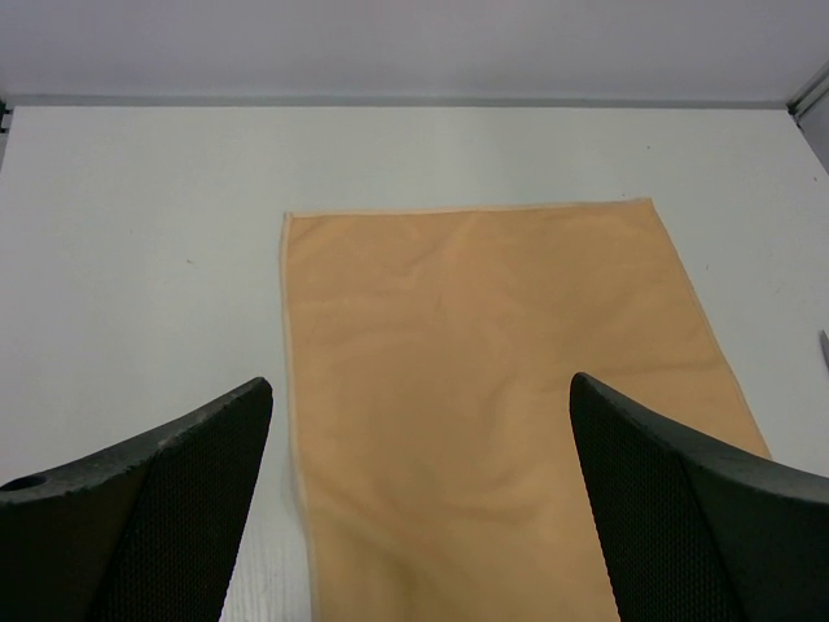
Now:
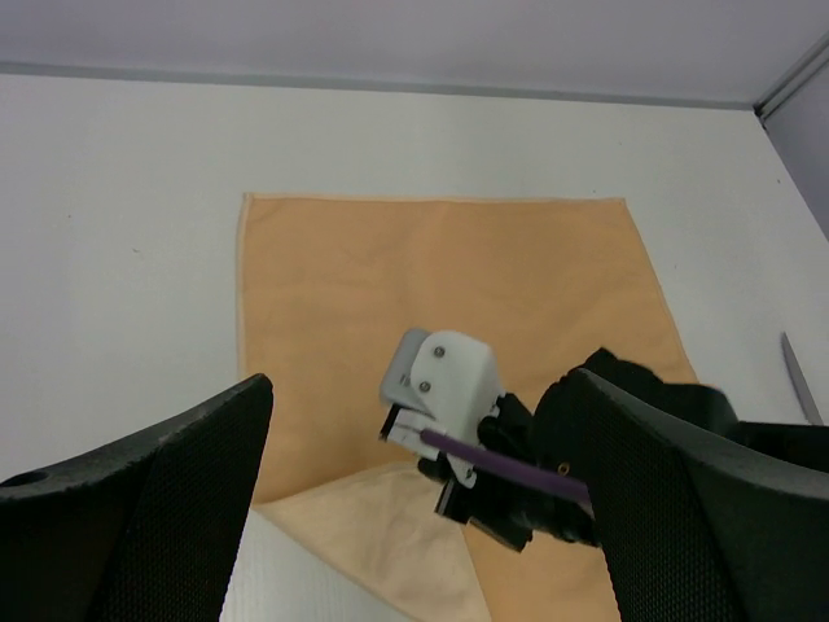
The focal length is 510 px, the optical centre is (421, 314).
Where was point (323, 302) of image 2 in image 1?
[361, 312]
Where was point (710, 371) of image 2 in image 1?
[746, 369]
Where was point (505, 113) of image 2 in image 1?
[531, 124]
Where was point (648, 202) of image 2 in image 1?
[677, 204]
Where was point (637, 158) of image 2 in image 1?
[665, 161]
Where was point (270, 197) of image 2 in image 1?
[309, 215]
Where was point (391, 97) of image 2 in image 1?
[420, 115]
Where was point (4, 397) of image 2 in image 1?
[80, 405]
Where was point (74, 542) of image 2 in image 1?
on the gripper
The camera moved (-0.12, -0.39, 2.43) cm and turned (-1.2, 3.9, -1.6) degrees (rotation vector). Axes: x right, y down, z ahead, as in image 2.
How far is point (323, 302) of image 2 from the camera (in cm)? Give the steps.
Match in image 1: (361, 312)
Lens distortion: small
Without the rotation = (361, 312) rotated by (1.2, -3.9, 1.6) degrees = (326, 299)
Disparity in x = 326 - 323 = 3 px, too small to triangulate
Depth by eye ≈ 50.8 cm
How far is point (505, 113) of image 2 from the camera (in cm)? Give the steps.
Match in image 1: (531, 124)
Lens distortion: small
Without the rotation = (531, 124) rotated by (1.2, -3.9, 1.6) degrees = (501, 117)
Disparity in x = 501 - 505 = -4 px, too small to triangulate
Depth by eye ≈ 68.4 cm
